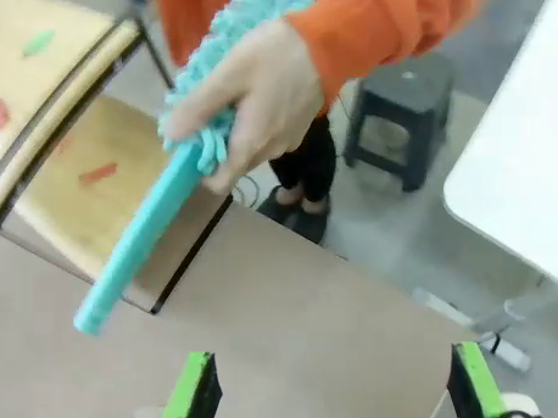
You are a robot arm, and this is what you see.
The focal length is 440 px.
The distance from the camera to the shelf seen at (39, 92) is 37.2 centimetres.
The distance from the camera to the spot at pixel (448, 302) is 133.3 centimetres.
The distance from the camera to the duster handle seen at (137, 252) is 27.9 centimetres.
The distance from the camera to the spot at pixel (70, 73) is 36.7 centimetres.
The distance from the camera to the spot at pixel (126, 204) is 50.9 centimetres.
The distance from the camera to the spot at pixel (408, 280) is 139.0 centimetres.
